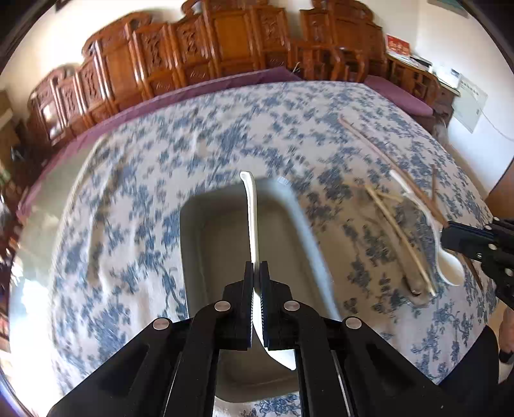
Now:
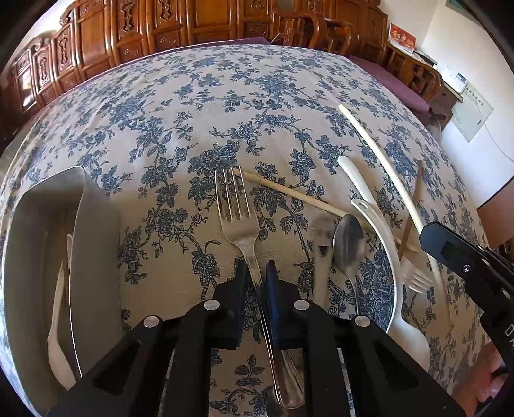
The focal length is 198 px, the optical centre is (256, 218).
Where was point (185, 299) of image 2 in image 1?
[346, 249]
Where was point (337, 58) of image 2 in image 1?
[359, 88]
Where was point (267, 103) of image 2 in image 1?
[340, 138]
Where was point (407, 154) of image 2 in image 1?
[424, 161]
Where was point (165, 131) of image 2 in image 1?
[286, 159]
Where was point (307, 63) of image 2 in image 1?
[343, 99]
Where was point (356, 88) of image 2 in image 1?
[382, 116]
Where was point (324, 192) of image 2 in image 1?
[389, 191]
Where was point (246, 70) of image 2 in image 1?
[309, 110]
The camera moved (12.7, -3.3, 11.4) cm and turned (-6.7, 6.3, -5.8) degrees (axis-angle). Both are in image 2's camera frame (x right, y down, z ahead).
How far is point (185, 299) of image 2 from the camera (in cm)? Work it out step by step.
Match in image 1: (346, 249)
Lens distortion: too large to triangulate
Estimated depth ~ 11.7 cm
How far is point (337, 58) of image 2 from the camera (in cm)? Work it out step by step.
Match in image 1: (359, 88)
Lens distortion: too large to triangulate
Estimated depth ~ 38.9 cm
